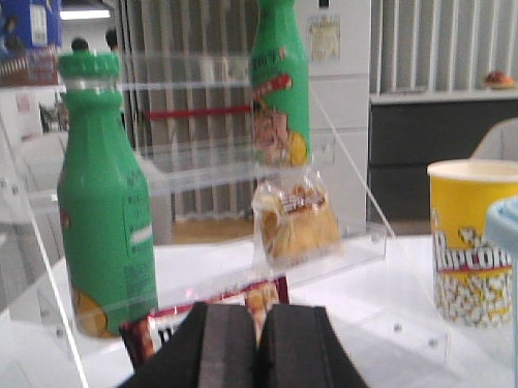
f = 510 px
What's the minimum gripper opening that fits around the green bottle at (101, 186)? Reply in plain English.
My estimate is 2.5 inches.
Determine the distance from the green bottle at (101, 186) to the popcorn cup at (471, 268). Reply in plain English.
About 16.4 inches.
wondering how long the green bottle at (101, 186) is
Reply in plain English.
Maybe 7.9 inches.
